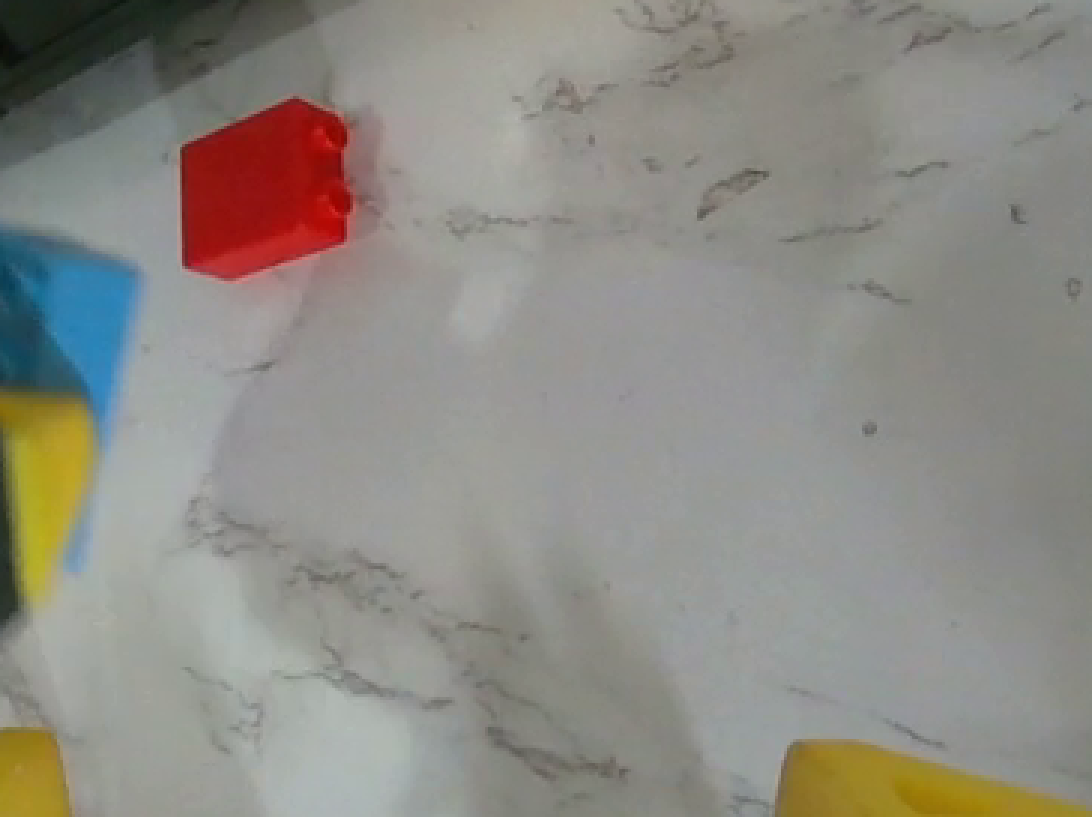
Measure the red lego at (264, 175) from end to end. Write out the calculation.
Physical size ~ 3.5 cm
Edge pixels: (259, 112), (272, 267)
Size in pixels = sqrt((272 - 259)**2 + (267 - 112)**2) = 156 px
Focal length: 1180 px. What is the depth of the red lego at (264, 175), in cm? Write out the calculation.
Distance = focal length * physical size / size in pixels = 1180 * 3.5 / 156 = 26.5 cm
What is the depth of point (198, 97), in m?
0.308
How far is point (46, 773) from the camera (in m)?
0.088
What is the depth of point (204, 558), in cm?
27.8
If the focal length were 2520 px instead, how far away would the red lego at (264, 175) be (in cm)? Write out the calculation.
Distance = focal length * physical size / size in pixels = 2520 * 3.5 / 156 = 56.5 cm
